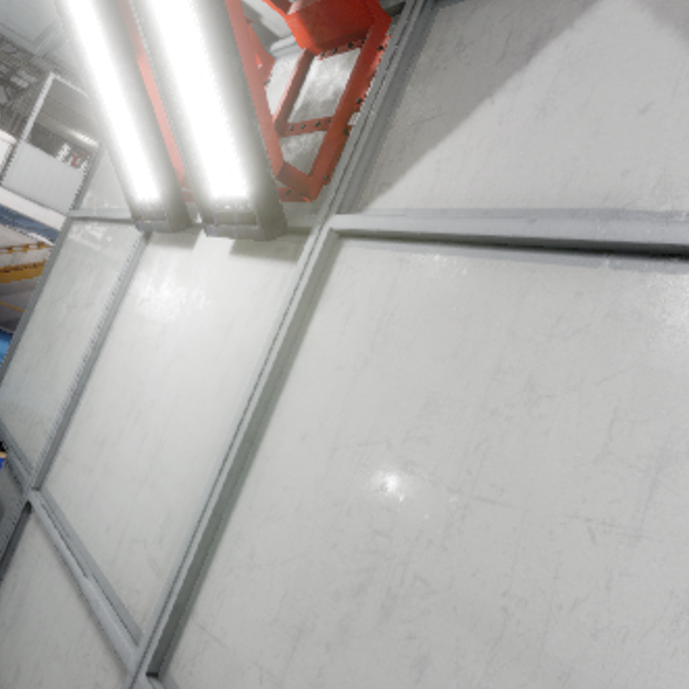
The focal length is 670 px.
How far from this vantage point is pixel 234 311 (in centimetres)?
303

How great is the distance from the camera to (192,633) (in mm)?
2403

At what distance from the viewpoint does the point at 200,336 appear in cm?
319

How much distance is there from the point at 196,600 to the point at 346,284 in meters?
1.30

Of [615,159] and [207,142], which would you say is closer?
[615,159]

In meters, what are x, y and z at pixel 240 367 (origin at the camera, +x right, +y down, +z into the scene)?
(-0.45, 0.10, 2.81)

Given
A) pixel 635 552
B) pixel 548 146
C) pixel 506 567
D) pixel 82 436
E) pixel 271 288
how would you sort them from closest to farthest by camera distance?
1. pixel 635 552
2. pixel 506 567
3. pixel 548 146
4. pixel 271 288
5. pixel 82 436

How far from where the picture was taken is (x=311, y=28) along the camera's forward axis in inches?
125

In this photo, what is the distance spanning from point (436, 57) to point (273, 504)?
70.1 inches

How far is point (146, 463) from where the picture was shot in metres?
3.13

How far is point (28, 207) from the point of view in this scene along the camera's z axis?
15.8 meters

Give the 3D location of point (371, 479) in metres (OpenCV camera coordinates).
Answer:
(0.08, 0.41, 2.02)

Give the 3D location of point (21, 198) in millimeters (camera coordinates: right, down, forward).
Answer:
(-7785, -3507, 15682)

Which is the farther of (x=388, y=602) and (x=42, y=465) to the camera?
(x=42, y=465)

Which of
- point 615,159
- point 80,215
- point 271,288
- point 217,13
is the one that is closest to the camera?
point 615,159

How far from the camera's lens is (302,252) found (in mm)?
2664

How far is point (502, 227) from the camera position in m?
1.92

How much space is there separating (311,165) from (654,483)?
207cm

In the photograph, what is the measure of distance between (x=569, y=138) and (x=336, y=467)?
1214mm

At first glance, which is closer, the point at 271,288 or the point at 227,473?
the point at 227,473

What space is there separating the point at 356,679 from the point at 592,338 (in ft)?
3.58

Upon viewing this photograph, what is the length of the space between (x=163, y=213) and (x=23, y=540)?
2152mm

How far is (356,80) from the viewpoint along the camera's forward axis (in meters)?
2.86
